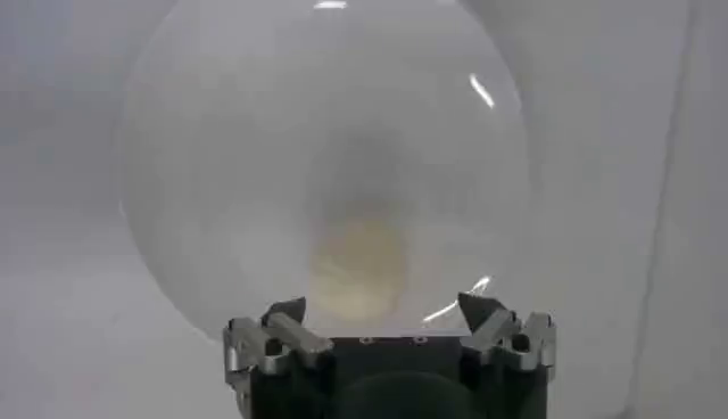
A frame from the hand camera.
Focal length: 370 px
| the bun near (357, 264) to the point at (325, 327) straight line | 59 millimetres |
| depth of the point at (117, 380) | 279 millimetres |
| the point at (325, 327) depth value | 310 millimetres |
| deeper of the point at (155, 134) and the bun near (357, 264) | The bun near (357, 264) |
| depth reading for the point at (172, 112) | 257 millimetres |
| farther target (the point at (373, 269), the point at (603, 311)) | The point at (603, 311) |
